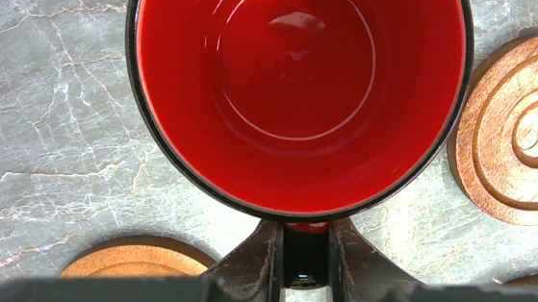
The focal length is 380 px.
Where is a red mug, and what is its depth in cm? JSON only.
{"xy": [300, 59], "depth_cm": 16.0}
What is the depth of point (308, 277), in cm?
12.4
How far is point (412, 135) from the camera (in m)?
0.123
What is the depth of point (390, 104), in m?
0.141
